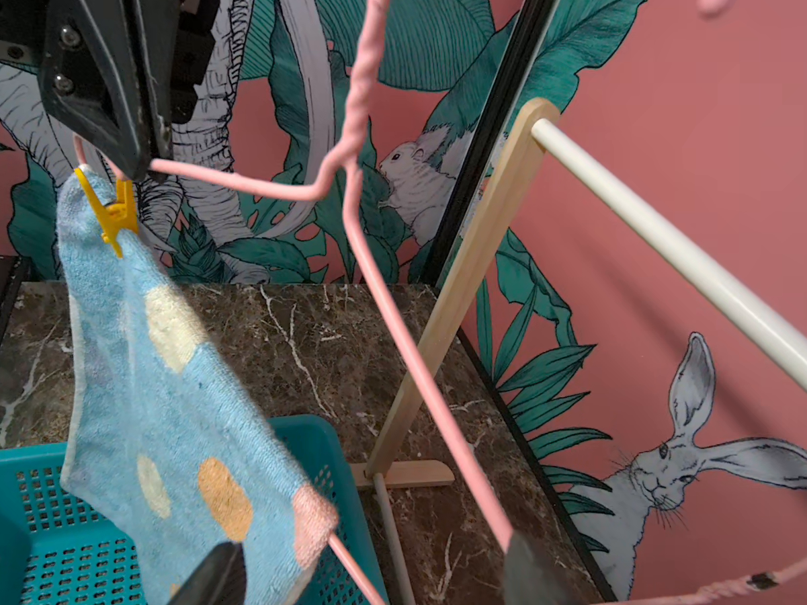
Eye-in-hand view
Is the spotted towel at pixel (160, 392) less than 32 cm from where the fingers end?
yes

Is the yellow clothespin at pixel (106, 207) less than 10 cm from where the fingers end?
no

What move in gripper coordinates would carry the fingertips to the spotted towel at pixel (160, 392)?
left: 11.1 cm, down: 5.7 cm, forward: 13.0 cm

